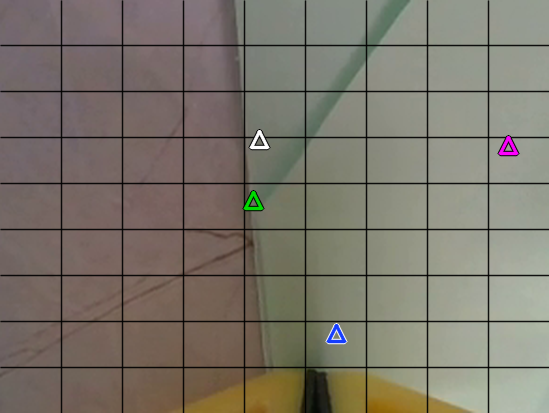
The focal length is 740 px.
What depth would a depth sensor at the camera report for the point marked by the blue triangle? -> ~9.3 centimeters
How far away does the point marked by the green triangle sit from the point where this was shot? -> ~8.2 centimeters
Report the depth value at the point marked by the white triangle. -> ~8.0 centimeters
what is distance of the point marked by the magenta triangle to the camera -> ~9.0 centimeters
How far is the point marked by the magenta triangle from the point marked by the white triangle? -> ~3.2 centimeters
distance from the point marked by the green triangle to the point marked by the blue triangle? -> ~2.2 centimeters
